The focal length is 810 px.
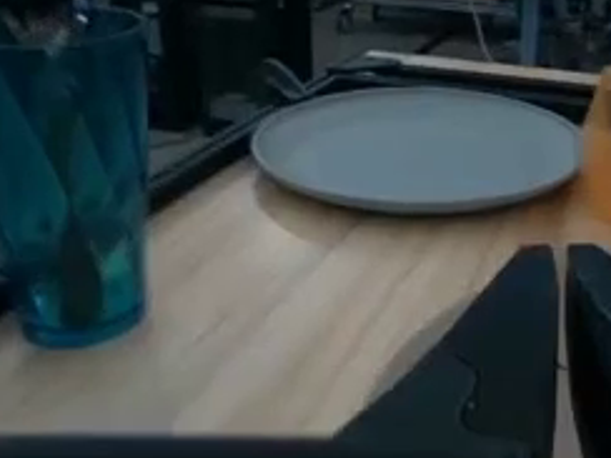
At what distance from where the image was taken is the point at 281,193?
1.978 ft

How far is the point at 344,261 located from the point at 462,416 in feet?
1.456

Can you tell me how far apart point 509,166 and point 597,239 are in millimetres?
115

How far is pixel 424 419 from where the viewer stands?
63 mm

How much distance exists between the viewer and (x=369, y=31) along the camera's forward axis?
15.873 feet

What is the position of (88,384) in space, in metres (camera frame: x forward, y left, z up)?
(0.415, 0.096, -0.070)

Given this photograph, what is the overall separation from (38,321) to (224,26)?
2.876 meters

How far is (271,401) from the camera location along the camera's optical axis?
0.388 meters

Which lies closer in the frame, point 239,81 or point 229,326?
point 229,326

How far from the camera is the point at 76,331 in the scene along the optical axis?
17.37 inches

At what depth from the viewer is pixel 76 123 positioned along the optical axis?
0.396 metres

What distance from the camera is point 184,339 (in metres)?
0.443

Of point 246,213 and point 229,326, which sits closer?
point 229,326

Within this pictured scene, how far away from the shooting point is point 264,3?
3.166 meters

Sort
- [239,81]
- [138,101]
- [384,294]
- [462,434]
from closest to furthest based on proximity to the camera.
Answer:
1. [462,434]
2. [138,101]
3. [384,294]
4. [239,81]

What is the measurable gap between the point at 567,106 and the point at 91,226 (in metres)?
0.485

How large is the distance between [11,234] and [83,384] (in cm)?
7.8

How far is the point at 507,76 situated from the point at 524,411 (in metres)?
0.792

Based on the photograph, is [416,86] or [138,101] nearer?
[138,101]

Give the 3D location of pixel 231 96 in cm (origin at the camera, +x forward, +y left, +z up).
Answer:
(335.0, 28.1, 53.2)

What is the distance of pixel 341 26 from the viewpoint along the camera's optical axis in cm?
489.3

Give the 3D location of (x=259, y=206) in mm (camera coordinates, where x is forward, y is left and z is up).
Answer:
(582, 29, 16)

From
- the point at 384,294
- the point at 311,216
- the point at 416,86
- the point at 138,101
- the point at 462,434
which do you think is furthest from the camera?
the point at 416,86
